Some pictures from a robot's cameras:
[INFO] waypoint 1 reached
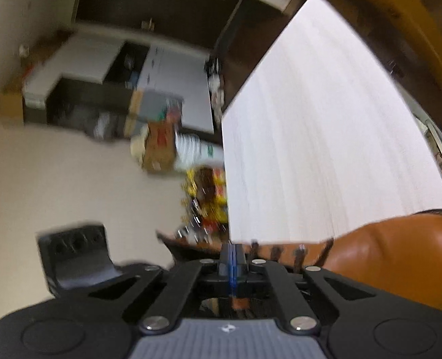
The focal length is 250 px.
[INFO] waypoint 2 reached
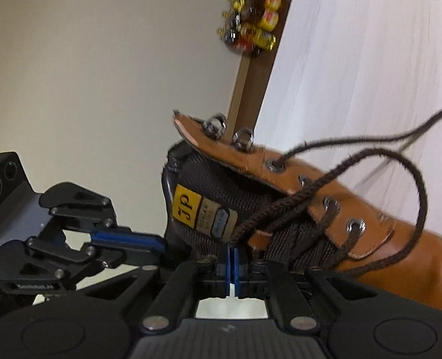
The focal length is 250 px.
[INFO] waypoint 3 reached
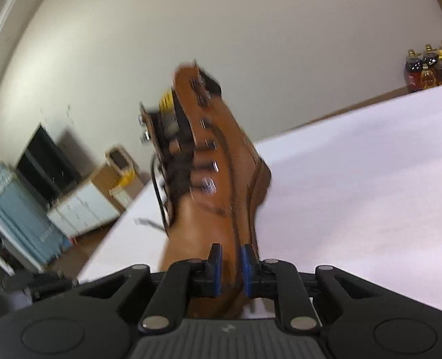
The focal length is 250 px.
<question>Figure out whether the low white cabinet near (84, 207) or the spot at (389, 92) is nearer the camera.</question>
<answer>The spot at (389, 92).</answer>
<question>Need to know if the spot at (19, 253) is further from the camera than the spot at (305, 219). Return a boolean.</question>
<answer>True</answer>
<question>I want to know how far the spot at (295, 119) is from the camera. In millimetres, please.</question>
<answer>1765 mm.</answer>
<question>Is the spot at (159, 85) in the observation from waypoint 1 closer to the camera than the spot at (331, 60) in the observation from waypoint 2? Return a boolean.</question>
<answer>False</answer>
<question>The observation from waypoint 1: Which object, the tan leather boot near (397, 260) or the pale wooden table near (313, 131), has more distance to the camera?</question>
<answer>The pale wooden table.</answer>
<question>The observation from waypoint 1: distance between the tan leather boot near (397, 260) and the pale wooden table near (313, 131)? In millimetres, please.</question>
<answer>270 mm.</answer>
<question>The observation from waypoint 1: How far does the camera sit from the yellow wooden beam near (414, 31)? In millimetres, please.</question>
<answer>332 mm.</answer>
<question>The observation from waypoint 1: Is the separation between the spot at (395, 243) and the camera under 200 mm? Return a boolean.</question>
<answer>True</answer>
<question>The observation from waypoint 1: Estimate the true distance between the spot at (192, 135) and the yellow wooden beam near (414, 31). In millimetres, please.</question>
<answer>1977 mm.</answer>
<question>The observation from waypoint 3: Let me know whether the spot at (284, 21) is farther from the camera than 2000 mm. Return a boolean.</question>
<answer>False</answer>
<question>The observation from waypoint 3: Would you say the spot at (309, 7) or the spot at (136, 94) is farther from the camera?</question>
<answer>The spot at (136, 94).</answer>
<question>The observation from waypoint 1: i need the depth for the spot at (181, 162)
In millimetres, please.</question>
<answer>2061 mm.</answer>
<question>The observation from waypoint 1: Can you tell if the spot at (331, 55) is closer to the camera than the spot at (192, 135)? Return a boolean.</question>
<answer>True</answer>
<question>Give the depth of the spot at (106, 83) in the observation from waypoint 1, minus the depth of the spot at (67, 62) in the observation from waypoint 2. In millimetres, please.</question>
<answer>844 mm.</answer>
